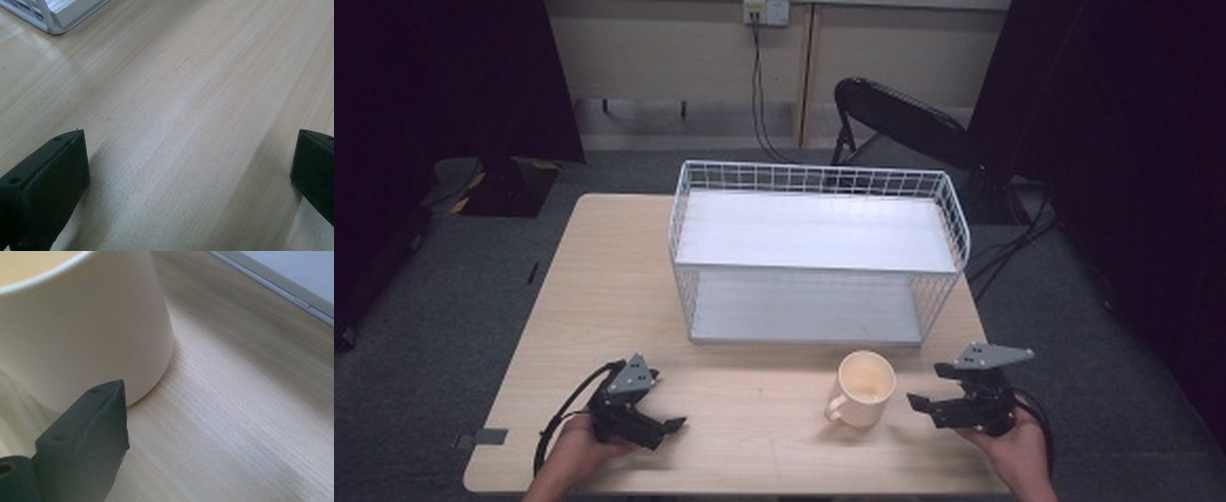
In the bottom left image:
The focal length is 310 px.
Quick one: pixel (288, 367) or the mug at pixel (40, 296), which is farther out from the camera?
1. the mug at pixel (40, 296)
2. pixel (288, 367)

2

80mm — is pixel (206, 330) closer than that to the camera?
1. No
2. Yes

1

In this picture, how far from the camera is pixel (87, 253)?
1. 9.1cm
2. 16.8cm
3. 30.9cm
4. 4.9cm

1

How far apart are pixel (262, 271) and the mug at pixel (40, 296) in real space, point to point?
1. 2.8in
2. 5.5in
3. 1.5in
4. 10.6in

2

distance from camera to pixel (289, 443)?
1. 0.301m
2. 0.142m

2

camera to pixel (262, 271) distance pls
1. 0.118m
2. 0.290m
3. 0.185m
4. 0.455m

3

